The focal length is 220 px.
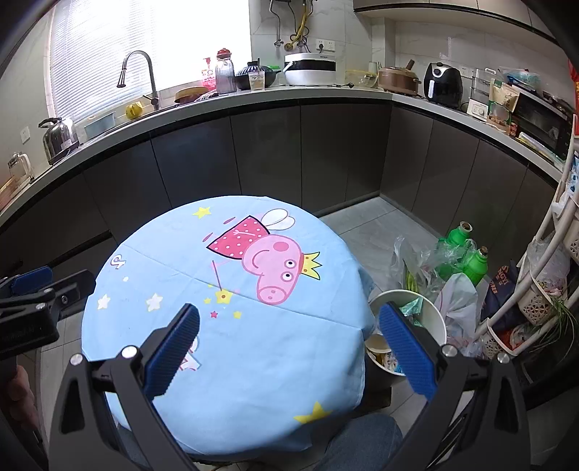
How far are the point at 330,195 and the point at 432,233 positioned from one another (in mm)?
734

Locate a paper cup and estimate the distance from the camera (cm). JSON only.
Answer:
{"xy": [376, 344], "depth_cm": 45.6}

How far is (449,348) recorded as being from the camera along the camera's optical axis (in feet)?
0.206

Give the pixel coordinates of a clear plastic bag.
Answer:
(416, 261)

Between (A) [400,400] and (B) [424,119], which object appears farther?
(B) [424,119]

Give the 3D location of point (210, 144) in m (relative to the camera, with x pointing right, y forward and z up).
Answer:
(-0.333, 0.828, 0.403)

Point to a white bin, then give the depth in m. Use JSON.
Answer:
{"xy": [432, 315], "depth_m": 0.398}

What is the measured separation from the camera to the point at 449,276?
76.1 centimetres

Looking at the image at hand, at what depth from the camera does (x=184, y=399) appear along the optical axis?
21.4 centimetres

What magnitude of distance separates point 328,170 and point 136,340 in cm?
120.1

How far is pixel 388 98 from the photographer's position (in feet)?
3.569

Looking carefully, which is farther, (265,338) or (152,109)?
(152,109)

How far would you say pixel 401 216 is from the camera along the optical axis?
4.658 ft

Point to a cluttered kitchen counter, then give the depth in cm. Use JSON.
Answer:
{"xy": [326, 95], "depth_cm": 92.4}

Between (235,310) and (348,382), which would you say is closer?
(348,382)

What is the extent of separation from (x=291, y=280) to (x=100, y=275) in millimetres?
443

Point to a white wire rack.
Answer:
(543, 261)

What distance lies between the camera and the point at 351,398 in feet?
0.790

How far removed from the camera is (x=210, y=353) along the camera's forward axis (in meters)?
0.270

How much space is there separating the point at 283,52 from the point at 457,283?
1697 mm

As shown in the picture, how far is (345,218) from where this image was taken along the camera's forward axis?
1420 mm

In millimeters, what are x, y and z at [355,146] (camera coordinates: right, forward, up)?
(393, 1210, 567)
